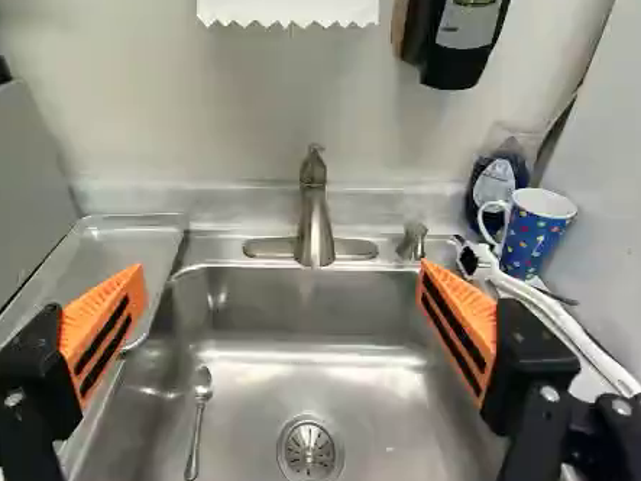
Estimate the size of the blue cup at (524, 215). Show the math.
Actual size: about 13.6 cm
Opposite edges: (499, 258), (541, 188)
Size in pixels = sqrt((541 - 499)^2 + (258 - 188)^2) = 82 px
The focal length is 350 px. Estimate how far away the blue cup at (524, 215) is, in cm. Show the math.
Distance from the camera = focal length * actual size / size in pixels = 350 * 13.6 / 82 = 58.0 cm
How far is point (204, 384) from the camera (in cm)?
64.2
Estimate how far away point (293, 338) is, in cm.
69.9
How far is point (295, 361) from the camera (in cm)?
68.7
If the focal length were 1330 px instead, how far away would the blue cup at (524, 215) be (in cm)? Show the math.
Distance from the camera = focal length * actual size / size in pixels = 1330 * 13.6 / 82 = 220.6 cm
